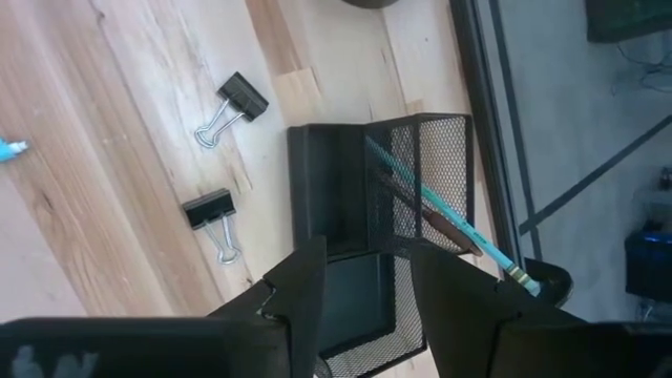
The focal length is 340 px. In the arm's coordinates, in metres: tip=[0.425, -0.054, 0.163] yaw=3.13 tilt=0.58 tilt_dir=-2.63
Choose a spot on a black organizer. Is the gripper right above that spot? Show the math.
Black organizer: pixel (349, 209)
Where the gripper would land: (237, 196)
Gap right in the image ≈ 0.092 m
Gap up in the image ≈ -0.014 m
Image right, in the arm's axes = (cos(yaw), sin(yaw)) = (cos(3.13), sin(3.13)) = (-1.000, 0.012)
Image up, in the arm's axes = (-sin(yaw), cos(yaw)) = (-0.012, -1.000)
Move = gap right × image right + gap up × image up = 0.092 × (-1.000, 0.012) + (-0.014) × (-0.012, -1.000) = (-0.092, 0.015) m
Target = tip + move = (0.425, -0.054) + (-0.092, 0.015) = (0.333, -0.039) m
Distance to move = √((-0.092)² + 0.015²) = 0.093 m
Lined up (within 0.02 m)? 0.093 ≥ 0.02, so no
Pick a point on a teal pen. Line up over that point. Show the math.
Teal pen: pixel (372, 143)
Where the gripper would land: (237, 196)
Gap right in the image ≈ 0.101 m
Gap up in the image ≈ 0.042 m
Image right, in the arm's axes = (cos(yaw), sin(yaw)) = (cos(3.13), sin(3.13)) = (-1.000, 0.012)
Image up, in the arm's axes = (-sin(yaw), cos(yaw)) = (-0.012, -1.000)
Move = gap right × image right + gap up × image up = 0.101 × (-1.000, 0.012) + 0.042 × (-0.012, -1.000) = (-0.102, -0.041) m
Target = tip + move = (0.425, -0.054) + (-0.102, -0.041) = (0.323, -0.095) m
Distance to move = √((-0.102)² + (-0.041)²) = 0.110 m
Lined up already (within 0.02 m)? 0.110 ≥ 0.02, so no
